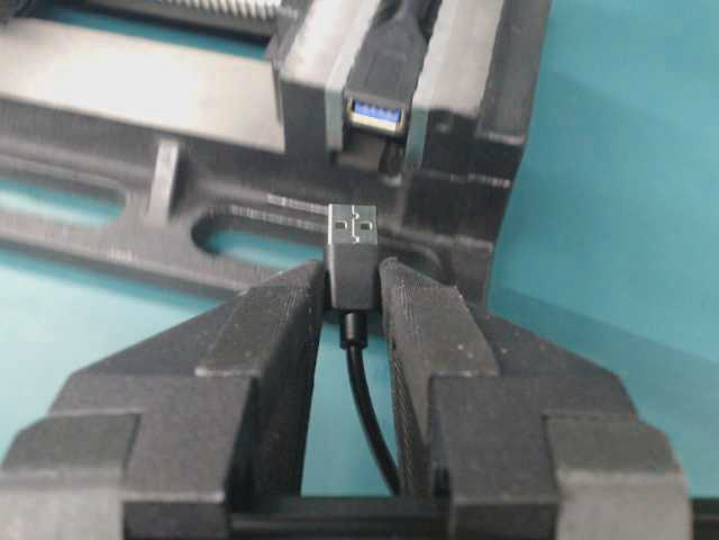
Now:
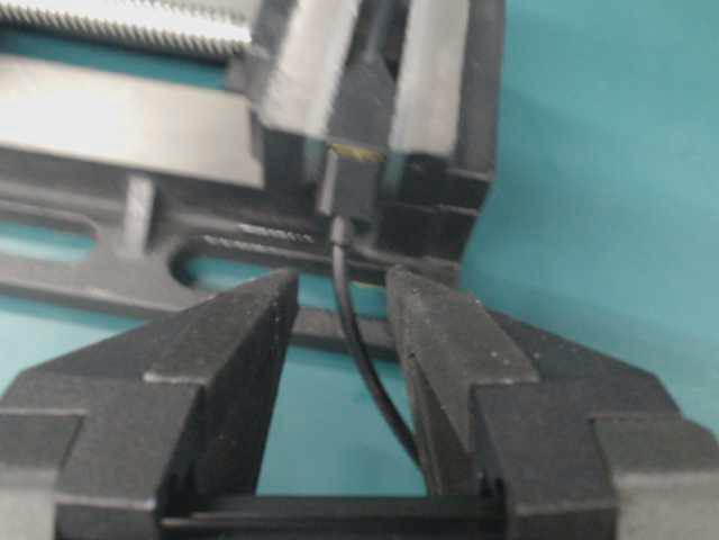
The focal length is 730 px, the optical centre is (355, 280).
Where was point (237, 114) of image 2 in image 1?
[266, 79]
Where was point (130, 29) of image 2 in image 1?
[173, 2]
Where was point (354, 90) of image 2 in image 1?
[381, 48]
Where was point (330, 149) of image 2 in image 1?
[349, 104]
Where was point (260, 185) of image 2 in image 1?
[282, 149]
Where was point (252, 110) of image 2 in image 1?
[275, 68]
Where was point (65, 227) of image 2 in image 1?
[96, 193]
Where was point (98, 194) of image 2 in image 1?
[128, 158]
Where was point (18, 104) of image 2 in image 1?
[57, 68]
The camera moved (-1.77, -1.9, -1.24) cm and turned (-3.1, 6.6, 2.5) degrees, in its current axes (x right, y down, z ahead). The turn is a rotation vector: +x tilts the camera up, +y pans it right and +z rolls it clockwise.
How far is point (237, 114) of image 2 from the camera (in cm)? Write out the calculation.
Same point in image 1: (266, 79)
Lens distortion: small
With the camera's turn undone = (266, 79) rotated by (3.1, -6.6, -2.5) degrees = (167, 37)
Disparity in y = 37 - 114 = -77 px
Pixels from centre = 37 - 280 = -243 px
Depth = (focal length × move down - pixels from centre × move ahead) / disparity = (730 × (-1.9) - (-243) × (-1.24)) / (-77) = (-1387 - 301.32) / (-77) = -1688.32 / (-77) = 21.9 cm
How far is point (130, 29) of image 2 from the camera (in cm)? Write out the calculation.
Same point in image 1: (173, 2)
Lens distortion: small
With the camera's turn undone = (173, 2) rotated by (3.1, -6.6, -2.5) degrees = (61, -45)
Disparity in y = -45 - 29 = -74 px
Pixels from centre = -45 - 280 = -325 px
Depth = (focal length × move down - pixels from centre × move ahead) / disparity = (730 × (-1.9) - (-325) × (-1.24)) / (-74) = (-1387 - 403) / (-74) = -1790 / (-74) = 24.2 cm
